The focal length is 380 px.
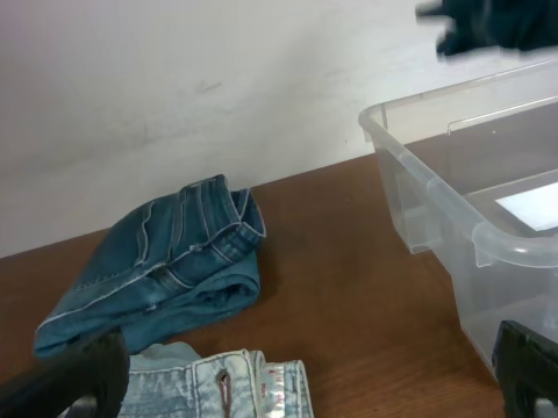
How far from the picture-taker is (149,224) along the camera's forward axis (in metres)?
0.488

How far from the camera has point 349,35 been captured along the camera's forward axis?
545 millimetres

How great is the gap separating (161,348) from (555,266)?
27.9cm

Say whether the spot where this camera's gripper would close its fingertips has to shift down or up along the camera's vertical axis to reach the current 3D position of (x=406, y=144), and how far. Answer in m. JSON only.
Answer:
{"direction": "up", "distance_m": 0.102}

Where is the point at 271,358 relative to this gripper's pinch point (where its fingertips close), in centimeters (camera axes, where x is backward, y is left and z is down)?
(-22.0, 1.4, 9.0)

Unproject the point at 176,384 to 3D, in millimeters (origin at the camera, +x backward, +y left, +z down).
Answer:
(-256, 68, 117)

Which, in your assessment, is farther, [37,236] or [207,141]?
[37,236]

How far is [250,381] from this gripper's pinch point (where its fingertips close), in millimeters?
168

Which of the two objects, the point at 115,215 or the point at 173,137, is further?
the point at 115,215

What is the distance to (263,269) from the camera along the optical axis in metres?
0.427

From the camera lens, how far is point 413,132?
1.264ft

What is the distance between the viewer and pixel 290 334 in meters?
0.332

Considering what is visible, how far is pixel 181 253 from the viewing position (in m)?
0.385

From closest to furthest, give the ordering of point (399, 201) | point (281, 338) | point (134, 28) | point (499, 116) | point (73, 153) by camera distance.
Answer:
point (281, 338)
point (399, 201)
point (499, 116)
point (134, 28)
point (73, 153)

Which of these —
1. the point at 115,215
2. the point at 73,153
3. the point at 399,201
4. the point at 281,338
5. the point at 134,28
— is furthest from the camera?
the point at 115,215

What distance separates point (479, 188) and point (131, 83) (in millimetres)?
488

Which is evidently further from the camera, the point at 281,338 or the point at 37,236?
the point at 37,236

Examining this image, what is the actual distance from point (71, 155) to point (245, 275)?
389mm

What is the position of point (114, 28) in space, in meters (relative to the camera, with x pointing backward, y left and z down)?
(-0.523, 0.218, -0.241)

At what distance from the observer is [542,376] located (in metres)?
0.071

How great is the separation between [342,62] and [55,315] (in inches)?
18.95

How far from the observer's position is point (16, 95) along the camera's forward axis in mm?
553

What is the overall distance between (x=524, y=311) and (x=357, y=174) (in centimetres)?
39.9

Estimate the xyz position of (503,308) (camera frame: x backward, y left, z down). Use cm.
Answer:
(-20.5, -13.0, 5.7)

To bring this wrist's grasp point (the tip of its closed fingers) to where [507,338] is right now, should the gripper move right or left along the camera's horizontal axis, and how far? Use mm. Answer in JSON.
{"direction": "right", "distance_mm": 46}

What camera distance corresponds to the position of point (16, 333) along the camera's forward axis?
45.3 centimetres

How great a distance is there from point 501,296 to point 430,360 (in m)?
0.092
